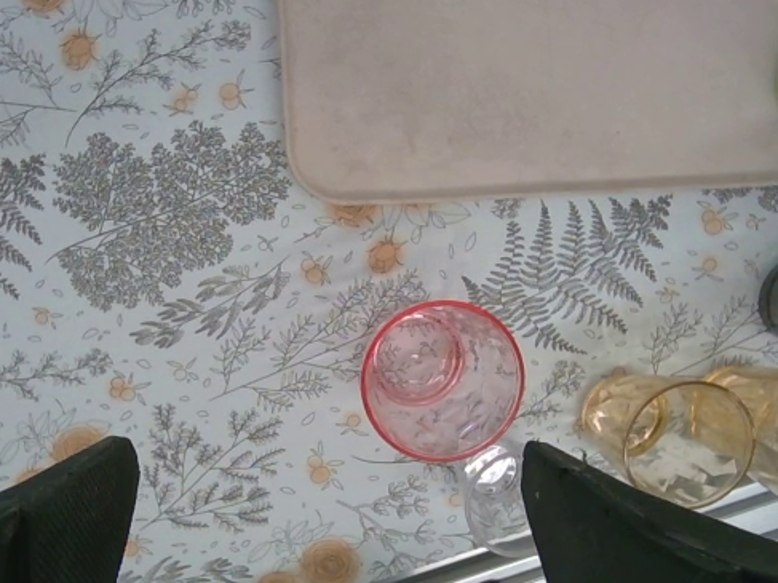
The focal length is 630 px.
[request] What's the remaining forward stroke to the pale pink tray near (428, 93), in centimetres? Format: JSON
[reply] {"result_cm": 29.2}
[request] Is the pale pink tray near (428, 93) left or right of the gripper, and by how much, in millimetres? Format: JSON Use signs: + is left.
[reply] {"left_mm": -60}
